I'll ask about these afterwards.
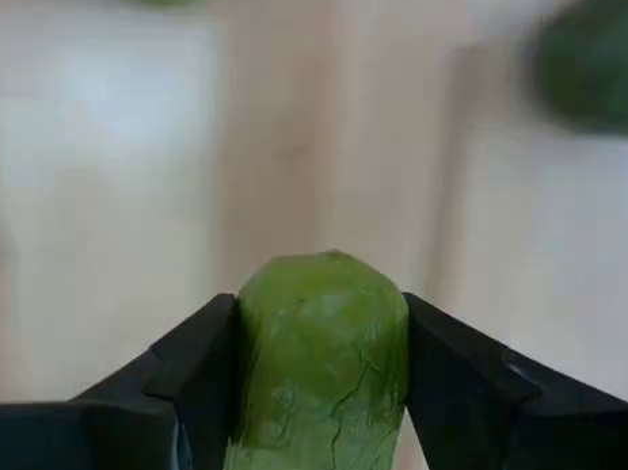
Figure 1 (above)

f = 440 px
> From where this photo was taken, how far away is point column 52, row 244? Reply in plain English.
I'd say 17.2 cm.
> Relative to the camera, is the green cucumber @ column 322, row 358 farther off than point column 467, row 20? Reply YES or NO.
NO
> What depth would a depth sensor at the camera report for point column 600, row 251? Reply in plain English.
Maybe 20.1 cm.
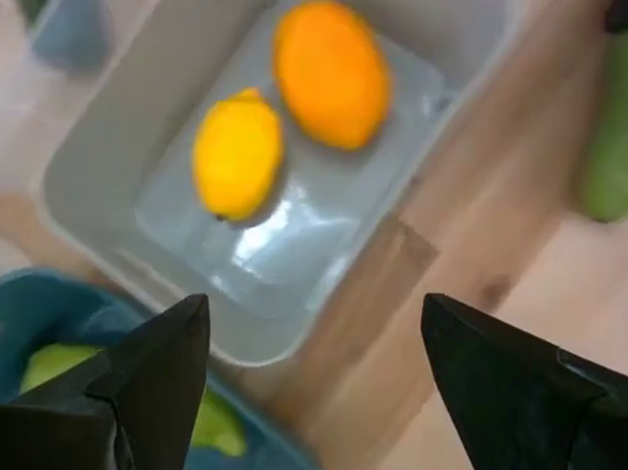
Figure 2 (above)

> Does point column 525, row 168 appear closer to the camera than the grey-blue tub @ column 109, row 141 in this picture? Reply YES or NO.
NO
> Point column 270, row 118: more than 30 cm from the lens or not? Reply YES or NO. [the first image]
NO
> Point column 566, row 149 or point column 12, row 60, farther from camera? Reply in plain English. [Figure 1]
Probably point column 566, row 149.
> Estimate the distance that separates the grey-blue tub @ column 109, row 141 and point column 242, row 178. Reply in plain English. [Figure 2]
About 7.0 cm, straight-line.
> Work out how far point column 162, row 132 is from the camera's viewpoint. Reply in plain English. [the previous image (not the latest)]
16.5 cm or so.
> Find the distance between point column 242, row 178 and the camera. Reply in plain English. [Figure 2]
It's about 22.0 cm away.
